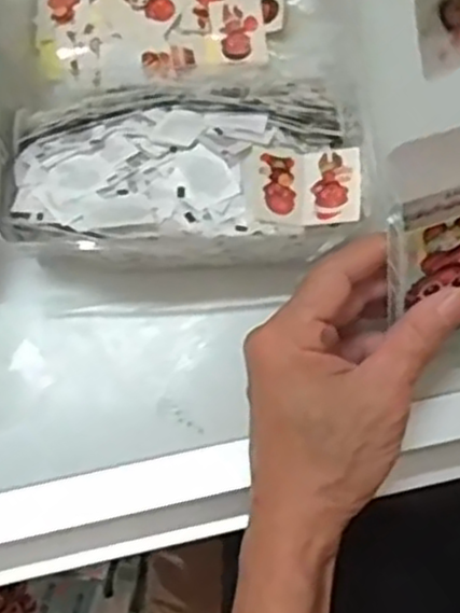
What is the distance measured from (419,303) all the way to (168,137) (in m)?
0.151

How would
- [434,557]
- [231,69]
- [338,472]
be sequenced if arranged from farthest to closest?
[434,557]
[231,69]
[338,472]

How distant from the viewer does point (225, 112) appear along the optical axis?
0.417m

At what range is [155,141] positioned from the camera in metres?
0.404

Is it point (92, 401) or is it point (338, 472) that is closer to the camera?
point (338, 472)

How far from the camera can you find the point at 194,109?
42.2cm

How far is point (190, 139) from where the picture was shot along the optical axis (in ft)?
1.321

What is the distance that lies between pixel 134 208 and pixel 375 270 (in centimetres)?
11.8

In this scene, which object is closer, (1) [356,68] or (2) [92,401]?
(2) [92,401]

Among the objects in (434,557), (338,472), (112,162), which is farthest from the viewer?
(434,557)

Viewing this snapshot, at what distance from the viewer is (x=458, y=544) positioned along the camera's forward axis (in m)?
0.529

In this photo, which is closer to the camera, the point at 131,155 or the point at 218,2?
the point at 131,155

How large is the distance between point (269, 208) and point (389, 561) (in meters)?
0.267

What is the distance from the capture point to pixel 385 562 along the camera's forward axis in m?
0.529

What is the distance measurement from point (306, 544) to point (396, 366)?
0.281 ft

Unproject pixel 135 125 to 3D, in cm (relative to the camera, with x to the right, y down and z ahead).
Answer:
(-4.9, -9.4, 41.6)

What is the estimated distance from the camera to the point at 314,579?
1.130 feet

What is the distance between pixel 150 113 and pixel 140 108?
0.013m

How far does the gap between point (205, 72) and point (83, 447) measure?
217 mm

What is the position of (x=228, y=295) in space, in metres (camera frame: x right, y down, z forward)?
(0.000, -0.006, 0.431)

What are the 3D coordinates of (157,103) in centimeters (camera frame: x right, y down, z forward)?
(-3.8, -10.8, 42.7)

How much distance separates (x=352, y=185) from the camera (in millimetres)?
398

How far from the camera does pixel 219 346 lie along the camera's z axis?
42.7cm
